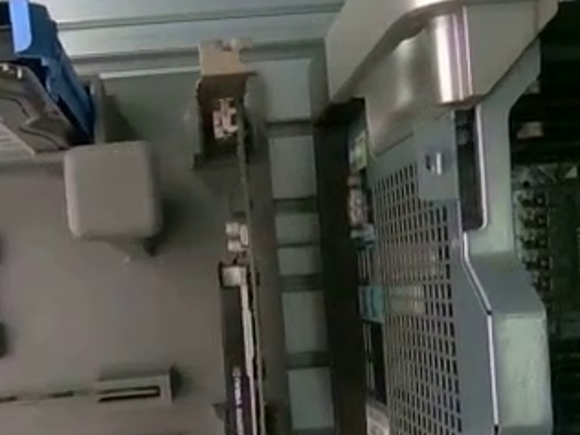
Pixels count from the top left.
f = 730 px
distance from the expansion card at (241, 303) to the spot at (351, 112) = 4 inches
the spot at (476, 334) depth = 9 inches
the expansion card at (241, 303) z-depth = 11 inches
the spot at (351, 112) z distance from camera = 14 inches
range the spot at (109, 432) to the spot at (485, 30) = 10 inches
